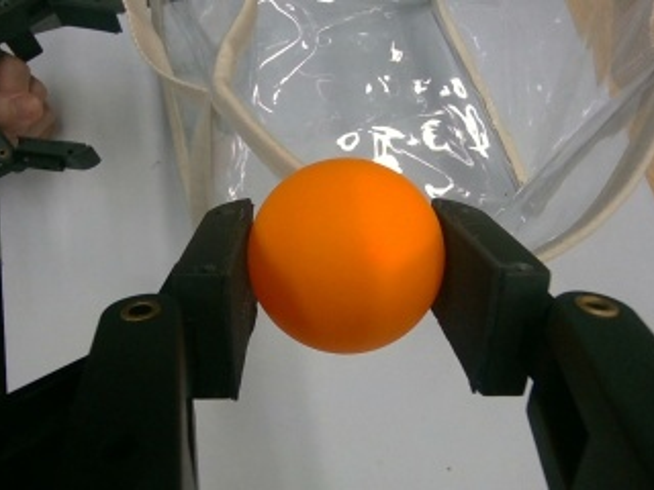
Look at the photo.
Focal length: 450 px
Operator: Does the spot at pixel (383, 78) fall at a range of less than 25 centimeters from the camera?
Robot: No
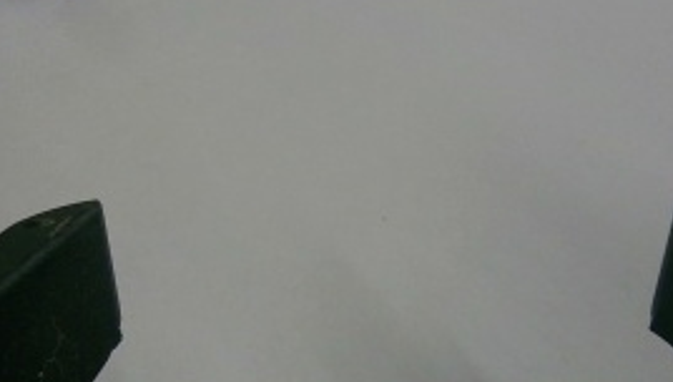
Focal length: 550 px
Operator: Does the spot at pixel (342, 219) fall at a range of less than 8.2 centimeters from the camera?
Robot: No
